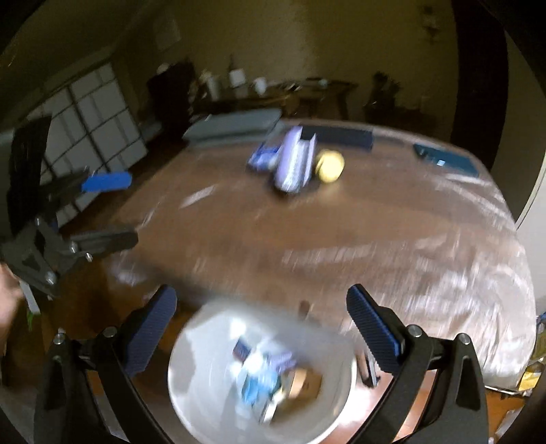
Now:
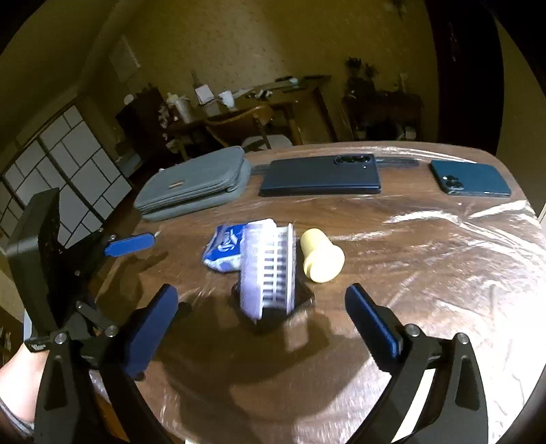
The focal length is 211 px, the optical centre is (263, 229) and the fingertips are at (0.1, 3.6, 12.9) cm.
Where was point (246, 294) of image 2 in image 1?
[280, 170]
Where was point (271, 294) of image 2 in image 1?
[295, 176]
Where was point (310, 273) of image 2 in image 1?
[319, 171]
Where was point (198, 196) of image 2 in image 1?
[244, 132]
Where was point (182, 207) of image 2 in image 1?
[228, 139]
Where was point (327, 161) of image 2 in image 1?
[338, 129]
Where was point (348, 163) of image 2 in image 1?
[352, 131]
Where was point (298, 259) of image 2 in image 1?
[314, 162]
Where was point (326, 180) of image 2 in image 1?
[335, 138]
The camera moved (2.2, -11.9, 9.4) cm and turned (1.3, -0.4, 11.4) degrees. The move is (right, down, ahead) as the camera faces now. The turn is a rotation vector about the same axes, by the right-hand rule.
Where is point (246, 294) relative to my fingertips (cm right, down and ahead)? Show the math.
Same point in image 1: (280, 170)
Lens distortion: small
Corrected for the turn = (280, 170) rotated by (-1.3, 0.4, -11.4) degrees = (270, 173)
Shift in y = 173 − 294 = -121 px
Pixels from centre = 173 − 229 = -56 px
Depth = (focal length × move down − pixels from centre × move ahead) ÷ shift = (211 × (-11.9) − (-56) × 9.4) ÷ (-121) = (-2510.9 − (-526.4)) ÷ (-121) = -1984.5 ÷ (-121) = 16.4 cm
Right of the camera ≈ -1.4 cm
Down from the camera ≈ 5.2 cm
From the fingertips = (right, down, depth) − fingertips = (-1.4, 5.2, 16.4) − (0.1, 3.6, 12.9) = (-1.5, 1.6, 3.5) cm
If I closed now, would that point be between the fingertips? no
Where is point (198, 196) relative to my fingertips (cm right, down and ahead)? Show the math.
Same point in image 1: (244, 132)
Lens distortion: too large to triangulate
Estimated depth ≈ 29.6 cm
Right of the camera ≈ -9.4 cm
Down from the camera ≈ -4.8 cm
From the fingertips = (right, down, depth) − fingertips = (-9.4, -4.8, 29.6) − (0.1, 3.6, 12.9) = (-9.5, -8.4, 16.7) cm
If I closed now, would that point be between the fingertips? no
